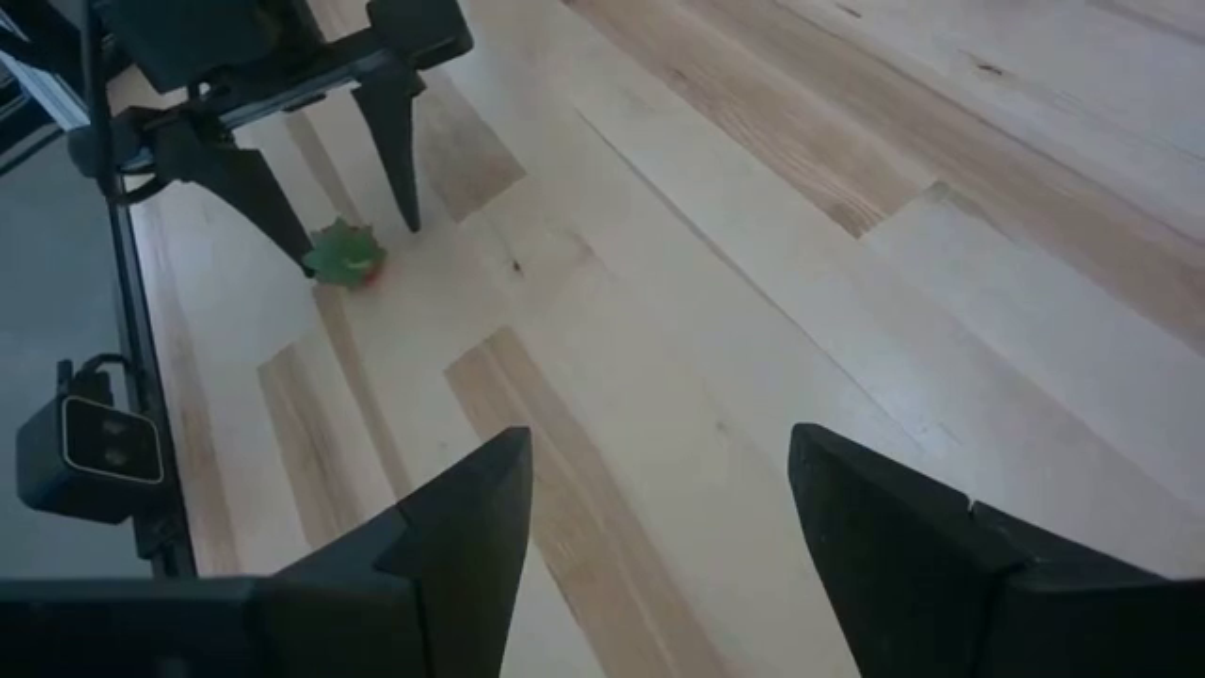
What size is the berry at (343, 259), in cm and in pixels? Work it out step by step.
Physical size: about 3.4 cm
Endpoints: (335, 285), (355, 224)
Apparent size = sqrt((355 - 335)^2 + (285 - 224)^2) = 64 px
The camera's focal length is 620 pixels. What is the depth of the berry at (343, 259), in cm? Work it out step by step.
Depth = focal length * physical size / apparent size = 620 * 3.4 / 64 = 32.9 cm
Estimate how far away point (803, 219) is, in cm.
26.9
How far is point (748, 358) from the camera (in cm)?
24.7
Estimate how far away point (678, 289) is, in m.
0.271
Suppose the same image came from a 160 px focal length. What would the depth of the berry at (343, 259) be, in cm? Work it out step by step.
Depth = focal length * physical size / apparent size = 160 * 3.4 / 64 = 8.5 cm
